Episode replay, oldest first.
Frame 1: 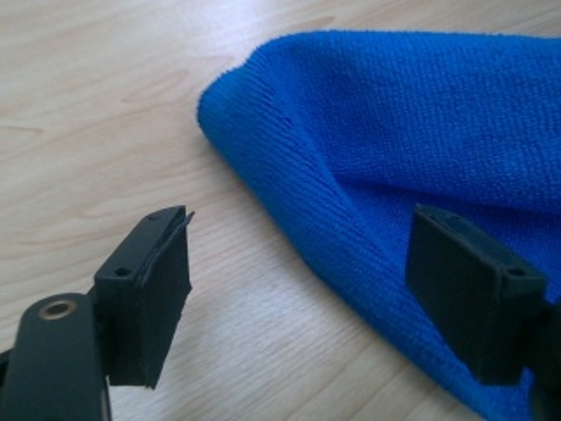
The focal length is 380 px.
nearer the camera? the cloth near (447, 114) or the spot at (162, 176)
The cloth near (447, 114)
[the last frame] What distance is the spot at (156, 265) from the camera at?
7.4 centimeters
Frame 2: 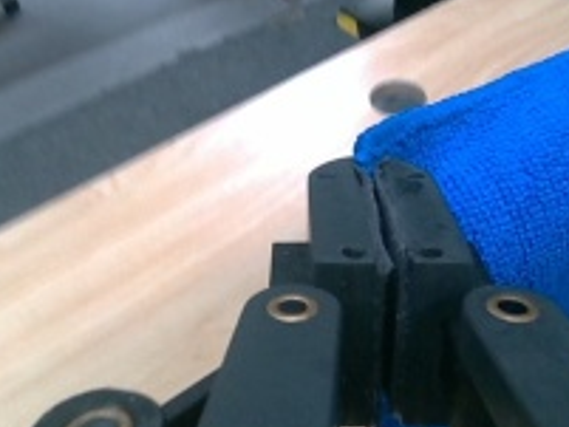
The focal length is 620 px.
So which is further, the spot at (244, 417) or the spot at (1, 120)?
The spot at (1, 120)
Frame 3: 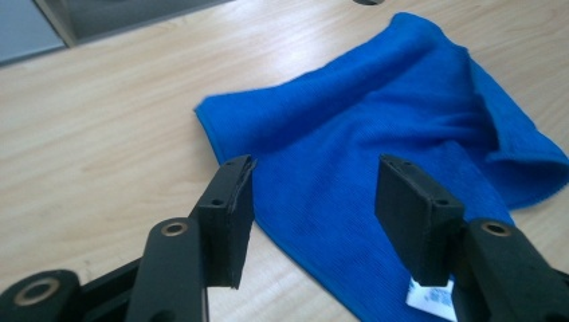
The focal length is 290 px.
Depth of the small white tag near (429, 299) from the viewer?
16.9 centimeters
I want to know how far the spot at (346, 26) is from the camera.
35.8 centimeters
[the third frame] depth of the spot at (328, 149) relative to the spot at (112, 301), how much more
18.0 centimeters
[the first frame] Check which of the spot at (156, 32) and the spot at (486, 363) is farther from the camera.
The spot at (156, 32)
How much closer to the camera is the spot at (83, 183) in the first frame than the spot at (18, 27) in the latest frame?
92.5 centimeters
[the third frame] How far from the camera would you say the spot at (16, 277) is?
19.2 centimeters
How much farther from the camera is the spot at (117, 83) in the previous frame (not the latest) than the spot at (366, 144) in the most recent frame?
129.8 centimeters
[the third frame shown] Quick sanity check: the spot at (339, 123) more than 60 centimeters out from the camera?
No
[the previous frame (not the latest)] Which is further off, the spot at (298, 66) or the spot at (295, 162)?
The spot at (298, 66)
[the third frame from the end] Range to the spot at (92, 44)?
19.2 centimeters
